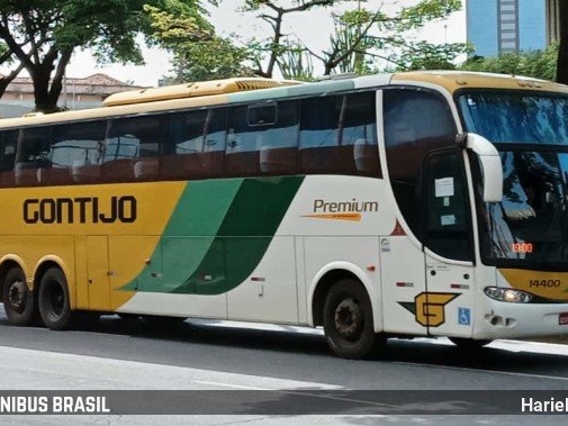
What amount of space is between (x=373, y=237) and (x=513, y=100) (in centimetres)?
232

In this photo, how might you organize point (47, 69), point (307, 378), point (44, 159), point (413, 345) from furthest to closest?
1. point (47, 69)
2. point (44, 159)
3. point (413, 345)
4. point (307, 378)

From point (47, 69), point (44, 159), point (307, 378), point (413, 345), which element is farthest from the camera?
point (47, 69)

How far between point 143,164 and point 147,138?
392 mm

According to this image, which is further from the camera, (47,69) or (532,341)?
(47,69)

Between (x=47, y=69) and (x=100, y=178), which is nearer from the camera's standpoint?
(x=100, y=178)

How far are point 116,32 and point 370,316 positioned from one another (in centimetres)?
1750

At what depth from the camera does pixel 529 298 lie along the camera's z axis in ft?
42.4

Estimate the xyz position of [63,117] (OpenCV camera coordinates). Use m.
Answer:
(-3.64, -1.58, 19.55)

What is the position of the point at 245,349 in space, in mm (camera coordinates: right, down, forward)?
(-525, 1869, 16227)

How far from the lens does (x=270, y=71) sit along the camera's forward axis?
25350 mm

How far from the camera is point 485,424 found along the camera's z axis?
374 inches

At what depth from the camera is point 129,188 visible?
17.9m

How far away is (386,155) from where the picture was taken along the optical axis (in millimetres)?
14017

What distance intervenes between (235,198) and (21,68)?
20.5 m

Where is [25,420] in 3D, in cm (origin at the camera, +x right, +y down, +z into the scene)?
(-221, 178, 1013)

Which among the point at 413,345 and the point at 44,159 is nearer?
the point at 413,345

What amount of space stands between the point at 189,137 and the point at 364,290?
400 centimetres

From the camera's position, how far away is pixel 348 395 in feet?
37.2

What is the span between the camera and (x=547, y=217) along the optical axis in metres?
13.1

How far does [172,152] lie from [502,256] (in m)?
5.98

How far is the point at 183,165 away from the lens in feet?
55.5

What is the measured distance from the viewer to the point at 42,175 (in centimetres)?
1971
